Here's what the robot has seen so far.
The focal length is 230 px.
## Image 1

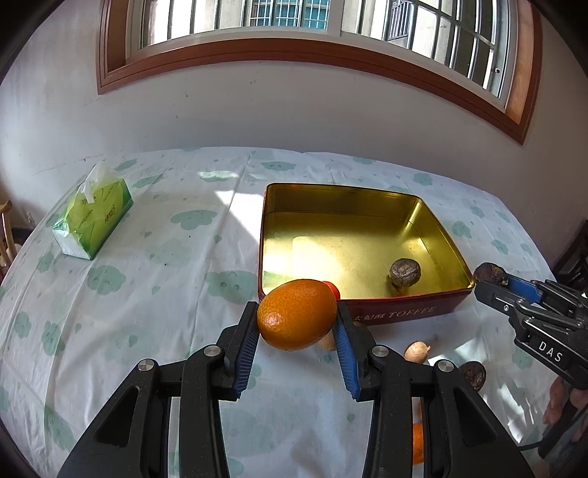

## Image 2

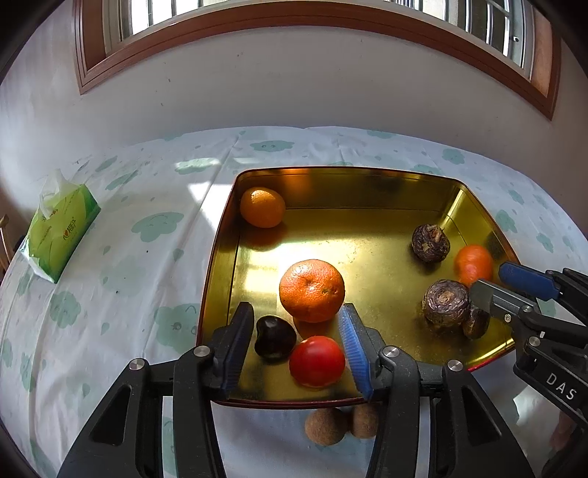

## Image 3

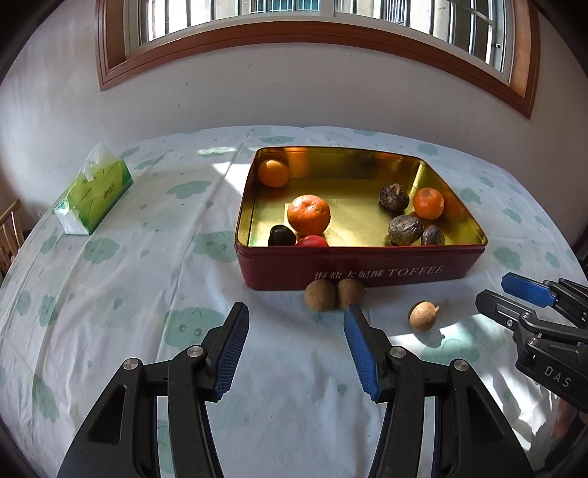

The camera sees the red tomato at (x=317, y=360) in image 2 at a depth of 11 cm.
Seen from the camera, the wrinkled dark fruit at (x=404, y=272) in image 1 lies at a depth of 23 cm.
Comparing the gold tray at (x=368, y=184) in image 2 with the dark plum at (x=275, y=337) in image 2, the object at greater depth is the gold tray.
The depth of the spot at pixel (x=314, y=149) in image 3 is 27 cm.
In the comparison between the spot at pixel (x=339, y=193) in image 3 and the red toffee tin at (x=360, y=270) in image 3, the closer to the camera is the red toffee tin at (x=360, y=270) in image 3.
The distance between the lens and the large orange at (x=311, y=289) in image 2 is 13 cm.
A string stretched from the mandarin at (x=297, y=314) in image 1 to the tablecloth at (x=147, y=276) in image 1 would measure 21 cm.
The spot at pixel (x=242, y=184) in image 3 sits 30 cm from the camera.
